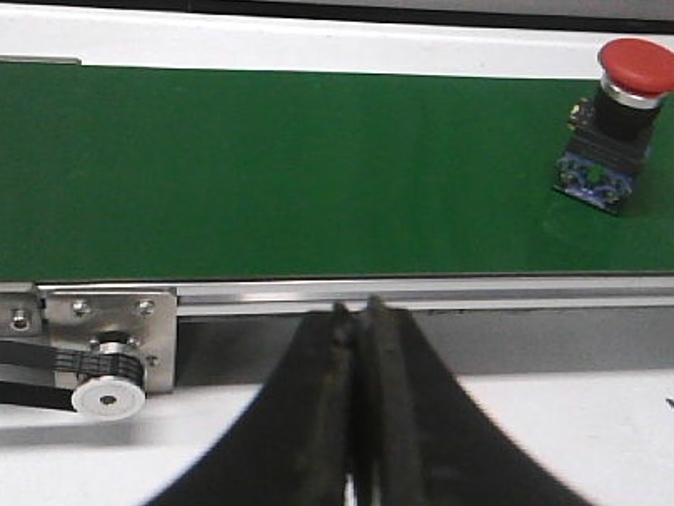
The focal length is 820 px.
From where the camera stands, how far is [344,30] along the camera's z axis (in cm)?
61.8

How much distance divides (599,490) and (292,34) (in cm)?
38.2

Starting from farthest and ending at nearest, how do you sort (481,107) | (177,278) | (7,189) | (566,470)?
(481,107) → (566,470) → (7,189) → (177,278)

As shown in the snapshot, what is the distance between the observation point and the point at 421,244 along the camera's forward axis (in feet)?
1.202

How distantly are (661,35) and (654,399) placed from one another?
37.3 cm

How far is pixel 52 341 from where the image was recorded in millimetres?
338

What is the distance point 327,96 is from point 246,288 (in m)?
0.142

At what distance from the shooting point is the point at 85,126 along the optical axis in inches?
15.55

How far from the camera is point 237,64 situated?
56.8 centimetres

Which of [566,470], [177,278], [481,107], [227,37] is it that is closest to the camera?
[177,278]

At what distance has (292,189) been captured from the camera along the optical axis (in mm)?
382

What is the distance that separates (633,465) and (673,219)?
117mm

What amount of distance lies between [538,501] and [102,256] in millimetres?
293

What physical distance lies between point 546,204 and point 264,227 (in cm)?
13.8

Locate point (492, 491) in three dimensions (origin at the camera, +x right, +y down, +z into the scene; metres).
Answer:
(0.013, 0.019, 0.069)

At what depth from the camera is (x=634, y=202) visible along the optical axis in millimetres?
405

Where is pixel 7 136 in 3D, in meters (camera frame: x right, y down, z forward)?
(-0.153, -0.054, 0.383)

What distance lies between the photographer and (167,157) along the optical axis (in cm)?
38.6

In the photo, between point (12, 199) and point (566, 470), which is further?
point (566, 470)

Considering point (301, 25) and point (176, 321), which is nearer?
point (176, 321)

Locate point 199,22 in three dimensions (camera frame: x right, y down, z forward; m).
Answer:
(-0.102, -0.170, 0.599)

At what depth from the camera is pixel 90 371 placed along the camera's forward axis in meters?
0.329

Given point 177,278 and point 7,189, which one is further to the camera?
point 7,189
